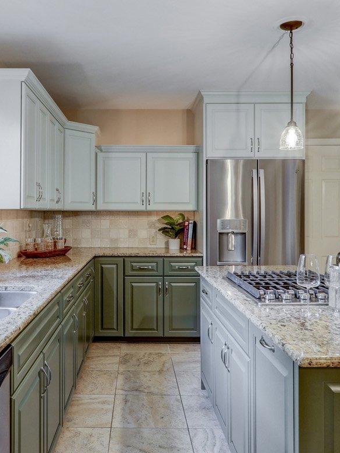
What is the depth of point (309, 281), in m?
1.922
